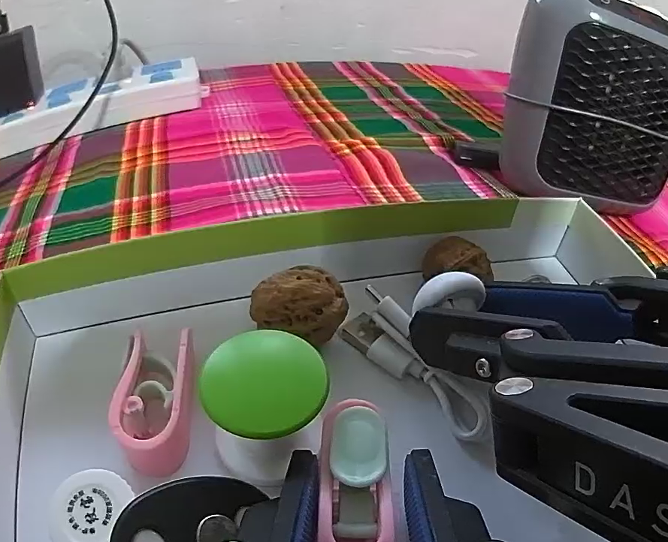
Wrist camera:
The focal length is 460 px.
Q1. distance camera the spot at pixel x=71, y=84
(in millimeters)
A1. About 324 mm.

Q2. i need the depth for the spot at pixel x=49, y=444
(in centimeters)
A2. Maybe 12.1 cm.

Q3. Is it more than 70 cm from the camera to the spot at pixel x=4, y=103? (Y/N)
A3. N.

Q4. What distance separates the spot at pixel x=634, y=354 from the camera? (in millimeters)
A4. Approximately 73 mm.

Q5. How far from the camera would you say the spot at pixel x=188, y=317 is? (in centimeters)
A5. Roughly 16.3 cm.

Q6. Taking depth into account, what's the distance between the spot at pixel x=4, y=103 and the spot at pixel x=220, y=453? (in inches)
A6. Close to 13.2 in.

